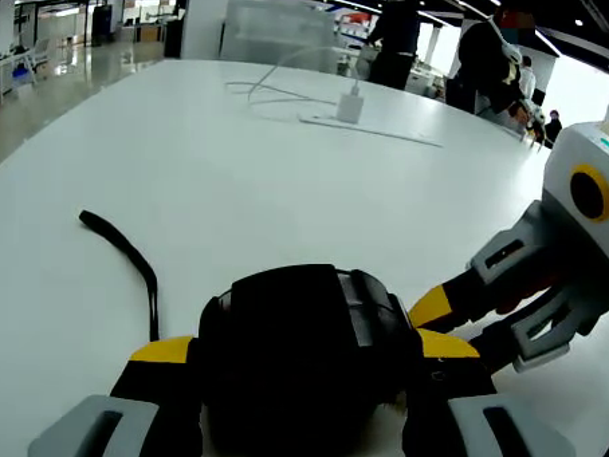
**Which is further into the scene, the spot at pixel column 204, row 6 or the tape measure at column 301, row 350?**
The spot at pixel column 204, row 6

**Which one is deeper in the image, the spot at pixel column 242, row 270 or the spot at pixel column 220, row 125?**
The spot at pixel column 220, row 125

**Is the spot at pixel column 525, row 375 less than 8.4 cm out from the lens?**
No

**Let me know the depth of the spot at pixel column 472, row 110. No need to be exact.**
117 cm

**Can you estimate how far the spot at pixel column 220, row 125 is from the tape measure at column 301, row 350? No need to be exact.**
39 cm

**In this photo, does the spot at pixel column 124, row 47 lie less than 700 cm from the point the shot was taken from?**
Yes

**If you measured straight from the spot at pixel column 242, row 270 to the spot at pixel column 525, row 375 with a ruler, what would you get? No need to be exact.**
24 cm

